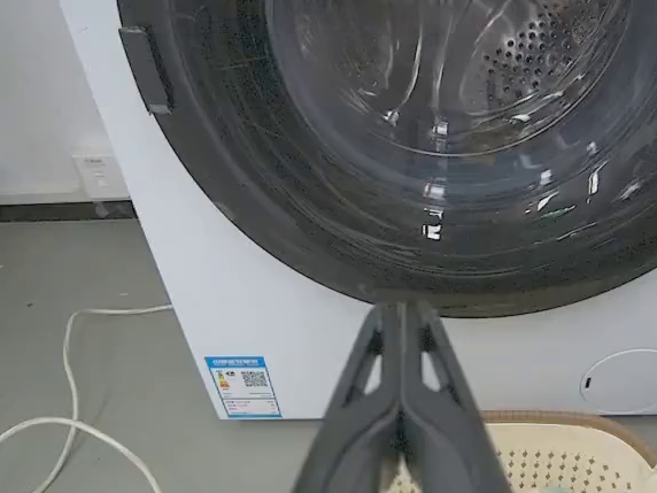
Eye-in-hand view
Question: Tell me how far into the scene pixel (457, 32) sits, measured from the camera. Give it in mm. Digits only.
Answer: 448

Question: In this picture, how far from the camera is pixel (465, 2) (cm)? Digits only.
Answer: 43.4

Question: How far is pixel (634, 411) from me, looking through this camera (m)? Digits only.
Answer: 0.615

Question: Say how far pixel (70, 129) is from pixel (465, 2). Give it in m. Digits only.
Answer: 0.949

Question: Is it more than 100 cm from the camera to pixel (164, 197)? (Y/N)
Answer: N

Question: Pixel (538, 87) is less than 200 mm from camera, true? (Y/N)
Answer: N

